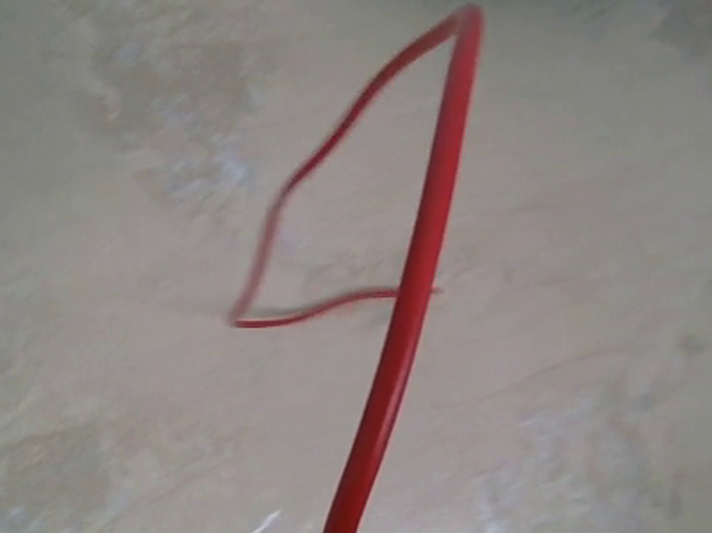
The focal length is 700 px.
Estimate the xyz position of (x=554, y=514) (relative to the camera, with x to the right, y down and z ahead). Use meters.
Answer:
(0.108, 0.135, 0.374)

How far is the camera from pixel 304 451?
0.322 meters

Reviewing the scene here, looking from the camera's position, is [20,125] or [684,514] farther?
[684,514]

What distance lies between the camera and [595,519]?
38.5 cm

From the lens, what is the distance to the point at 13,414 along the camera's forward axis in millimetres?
272

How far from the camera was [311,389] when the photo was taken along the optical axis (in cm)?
33.0

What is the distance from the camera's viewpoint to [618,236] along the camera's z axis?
440 mm

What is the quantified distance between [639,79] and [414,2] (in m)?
0.170

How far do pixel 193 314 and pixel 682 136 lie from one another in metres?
0.356

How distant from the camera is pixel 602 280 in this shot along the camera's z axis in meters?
0.426

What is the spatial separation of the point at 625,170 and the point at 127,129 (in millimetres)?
306

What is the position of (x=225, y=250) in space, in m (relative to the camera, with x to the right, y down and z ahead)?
(-0.062, -0.007, 0.328)

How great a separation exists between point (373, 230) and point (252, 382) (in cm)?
10.3

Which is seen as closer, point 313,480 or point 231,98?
point 313,480

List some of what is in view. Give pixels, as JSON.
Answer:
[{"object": "red cable", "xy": [422, 237]}]

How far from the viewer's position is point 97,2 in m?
0.329

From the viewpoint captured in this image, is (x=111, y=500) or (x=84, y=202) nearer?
(x=111, y=500)

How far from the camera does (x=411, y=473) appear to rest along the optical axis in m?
0.343
